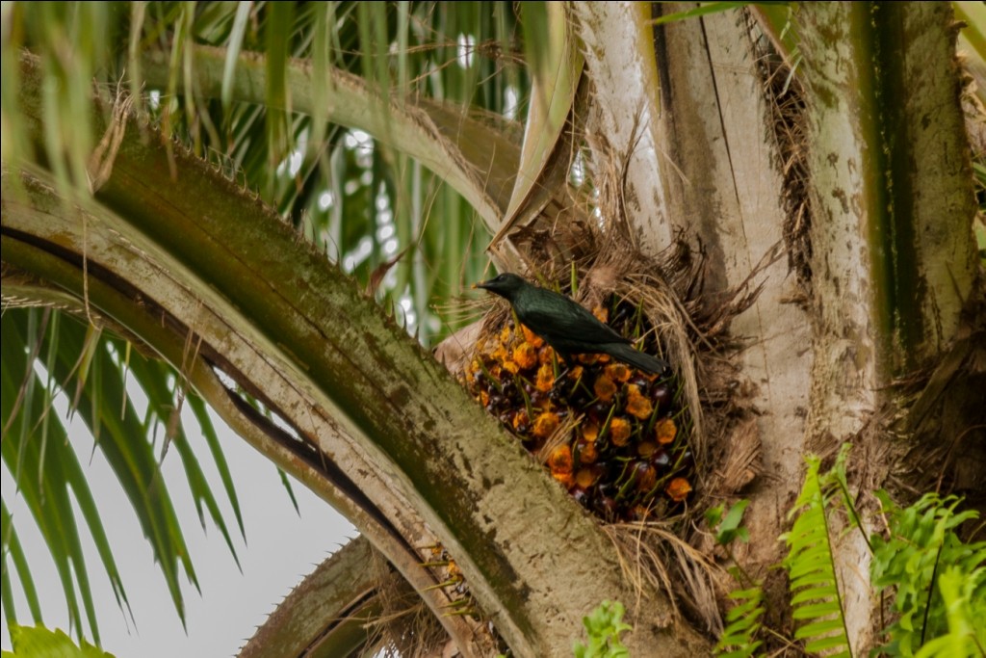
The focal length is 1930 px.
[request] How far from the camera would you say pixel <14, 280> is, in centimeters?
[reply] ~189.9 cm
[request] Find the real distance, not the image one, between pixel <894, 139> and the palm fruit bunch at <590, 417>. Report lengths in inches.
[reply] ~18.7 in
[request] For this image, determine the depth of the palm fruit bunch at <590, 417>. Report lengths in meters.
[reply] ~1.953 m
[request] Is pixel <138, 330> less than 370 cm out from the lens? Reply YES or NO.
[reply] YES
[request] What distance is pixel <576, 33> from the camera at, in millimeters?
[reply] ~2067 mm
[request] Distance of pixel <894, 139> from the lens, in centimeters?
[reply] ~163.0 cm
